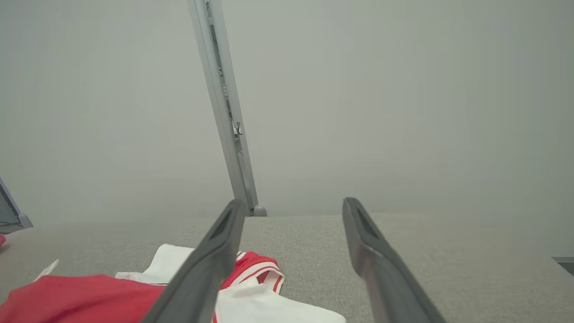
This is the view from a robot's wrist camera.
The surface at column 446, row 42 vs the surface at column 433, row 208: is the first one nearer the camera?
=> yes
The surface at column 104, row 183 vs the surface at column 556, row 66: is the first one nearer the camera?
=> no
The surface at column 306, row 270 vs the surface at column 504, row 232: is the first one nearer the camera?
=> yes
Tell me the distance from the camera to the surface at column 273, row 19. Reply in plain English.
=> 56.8 centimetres, roughly.
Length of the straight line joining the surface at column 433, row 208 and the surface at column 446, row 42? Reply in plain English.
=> Somewhere around 39.7 centimetres.
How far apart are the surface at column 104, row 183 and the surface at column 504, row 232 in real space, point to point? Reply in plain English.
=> roughly 102.7 centimetres
